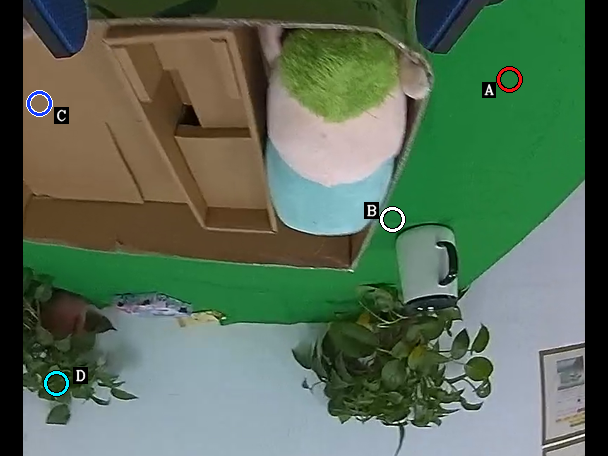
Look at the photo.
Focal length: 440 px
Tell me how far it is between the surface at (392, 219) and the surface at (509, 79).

about 27.5 cm

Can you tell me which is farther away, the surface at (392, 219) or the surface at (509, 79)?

the surface at (392, 219)

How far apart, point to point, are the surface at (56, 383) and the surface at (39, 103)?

about 93.5 cm

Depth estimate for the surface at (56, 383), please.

about 96.8 cm

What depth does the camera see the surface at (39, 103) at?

about 32.6 cm

